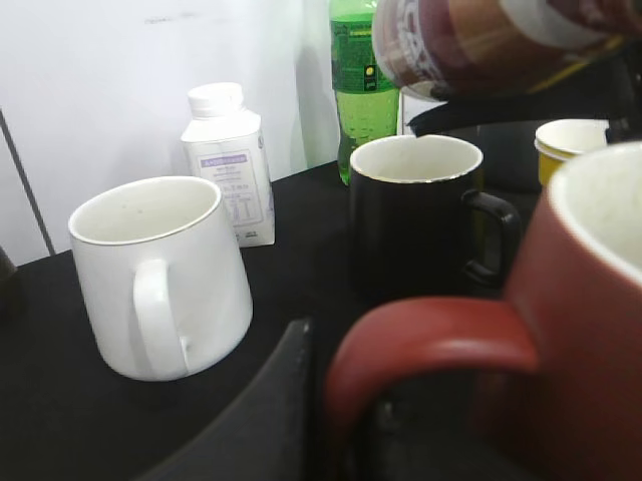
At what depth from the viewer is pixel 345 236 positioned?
38.5 centimetres

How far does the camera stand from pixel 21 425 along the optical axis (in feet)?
0.808

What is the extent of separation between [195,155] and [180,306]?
0.459 ft

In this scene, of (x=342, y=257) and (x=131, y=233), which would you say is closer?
(x=131, y=233)

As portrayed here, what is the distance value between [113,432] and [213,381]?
5.1 cm

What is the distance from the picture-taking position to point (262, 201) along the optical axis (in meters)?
0.371

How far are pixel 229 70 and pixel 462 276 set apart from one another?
11.01 inches

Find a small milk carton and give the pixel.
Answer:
(232, 161)

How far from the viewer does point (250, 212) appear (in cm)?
37.1

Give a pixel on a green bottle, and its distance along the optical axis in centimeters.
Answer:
(363, 84), 42.8 centimeters

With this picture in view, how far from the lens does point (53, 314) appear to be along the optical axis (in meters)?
0.327

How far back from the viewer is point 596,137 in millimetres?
338

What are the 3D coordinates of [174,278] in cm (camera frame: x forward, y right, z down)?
(24.1, -7.2, 2.7)

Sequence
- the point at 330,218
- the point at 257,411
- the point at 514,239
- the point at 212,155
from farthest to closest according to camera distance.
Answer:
the point at 330,218
the point at 212,155
the point at 514,239
the point at 257,411

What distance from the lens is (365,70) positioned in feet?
1.387

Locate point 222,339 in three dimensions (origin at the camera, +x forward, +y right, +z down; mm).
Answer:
(269, -54, 63)

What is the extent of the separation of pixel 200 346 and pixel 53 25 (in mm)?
263

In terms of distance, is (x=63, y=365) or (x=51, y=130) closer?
(x=63, y=365)

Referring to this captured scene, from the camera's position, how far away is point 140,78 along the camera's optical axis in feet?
1.324

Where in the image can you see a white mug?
(162, 276)

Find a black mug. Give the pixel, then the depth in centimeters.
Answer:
[416, 214], 27.8 centimeters
